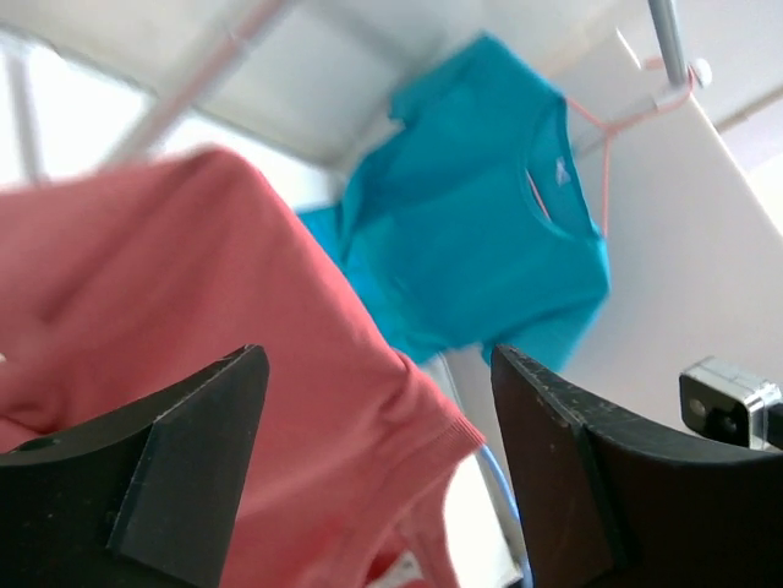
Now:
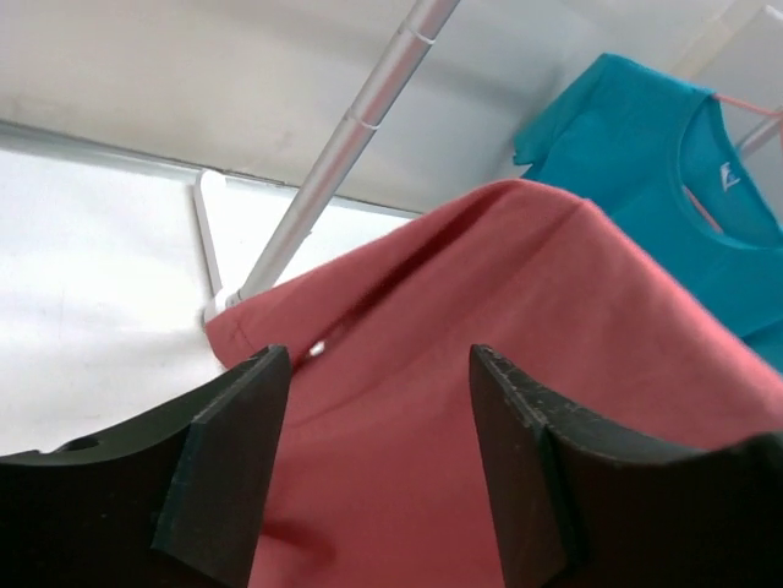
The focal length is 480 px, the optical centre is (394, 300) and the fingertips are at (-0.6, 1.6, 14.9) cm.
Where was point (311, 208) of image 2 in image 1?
[168, 118]
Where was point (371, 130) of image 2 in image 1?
[246, 50]
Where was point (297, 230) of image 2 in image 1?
[149, 139]
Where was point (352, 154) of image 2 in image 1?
[221, 71]
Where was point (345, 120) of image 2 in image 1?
[219, 30]
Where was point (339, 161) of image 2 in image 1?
[205, 74]
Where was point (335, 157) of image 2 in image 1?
[201, 69]
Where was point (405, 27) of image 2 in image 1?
out of view
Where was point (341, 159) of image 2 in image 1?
[208, 74]
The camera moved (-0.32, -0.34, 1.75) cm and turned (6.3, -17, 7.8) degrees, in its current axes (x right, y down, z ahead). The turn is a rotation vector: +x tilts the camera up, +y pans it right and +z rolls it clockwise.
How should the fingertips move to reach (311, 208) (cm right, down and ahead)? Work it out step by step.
In image 1: (168, 118)
Lens distortion: small
Corrected for the turn = (168, 118) rotated by (-6.3, 17, -7.8) degrees = (313, 209)
Disparity in x = 313 - 311 = 2 px, too small to triangulate
Estimated depth ≈ 35.8 cm
Right of the camera = (x - centre x) · depth / focal length = (311 - 394) · 35.8 / 480 = -6.2 cm
Down from the camera = (y - centre y) · depth / focal length = (208 - 300) · 35.8 / 480 = -6.9 cm
Offset = (right, down, depth) - fingertips = (-6.2, -6.9, 35.8) - (-0.6, 1.6, 14.9) = (-5.6, -8.5, 20.9) cm
Between the fingers? no
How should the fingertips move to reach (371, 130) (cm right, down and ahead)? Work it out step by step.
In image 1: (246, 50)
Lens distortion: small
Corrected for the turn = (246, 50) rotated by (-6.3, 17, -7.8) degrees = (370, 135)
Disparity in y = 135 - 130 = 5 px, too small to triangulate
Estimated depth ≈ 31.3 cm
Right of the camera = (x - centre x) · depth / focal length = (371 - 394) · 31.3 / 480 = -1.5 cm
Down from the camera = (y - centre y) · depth / focal length = (130 - 300) · 31.3 / 480 = -11.1 cm
Offset = (right, down, depth) - fingertips = (-1.5, -11.1, 31.3) - (-0.6, 1.6, 14.9) = (-0.9, -12.7, 16.4) cm
Between the fingers? no
